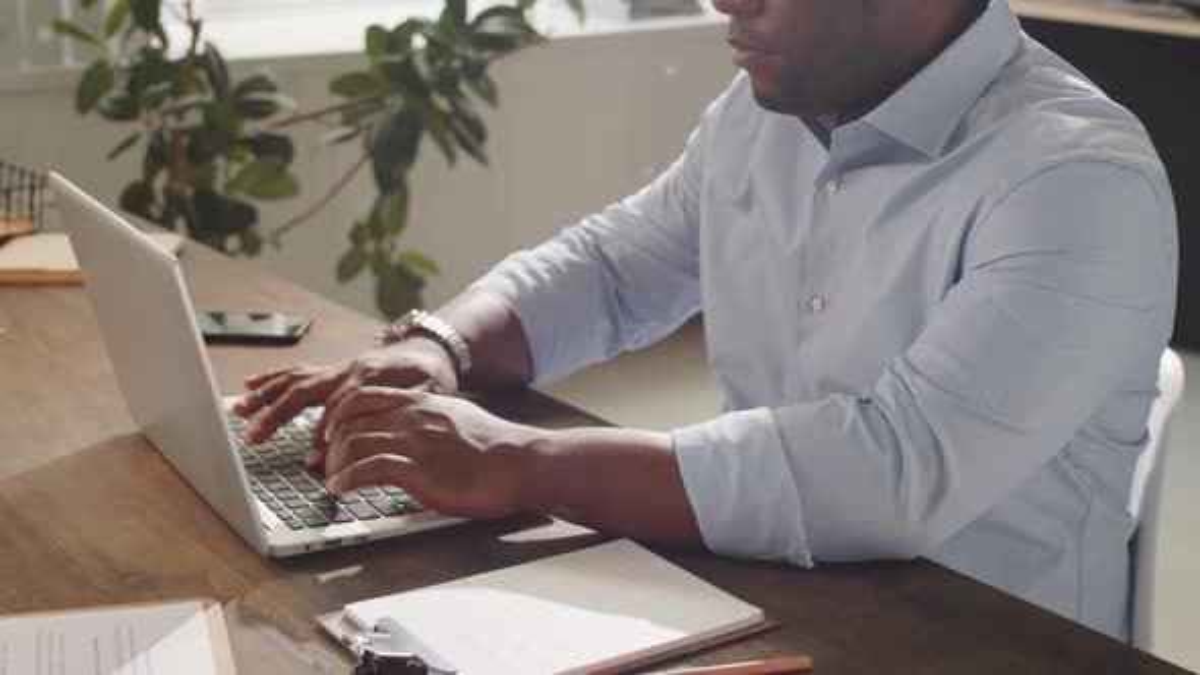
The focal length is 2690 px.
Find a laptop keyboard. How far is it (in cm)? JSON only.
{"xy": [306, 484], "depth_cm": 187.3}
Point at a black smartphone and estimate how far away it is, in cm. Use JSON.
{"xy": [253, 326], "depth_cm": 225.9}
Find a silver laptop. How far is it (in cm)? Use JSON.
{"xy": [200, 411], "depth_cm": 178.5}
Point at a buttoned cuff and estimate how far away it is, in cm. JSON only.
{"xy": [743, 488], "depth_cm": 177.9}
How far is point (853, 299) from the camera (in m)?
2.00
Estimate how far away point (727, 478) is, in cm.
178.9
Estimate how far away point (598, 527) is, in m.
1.80
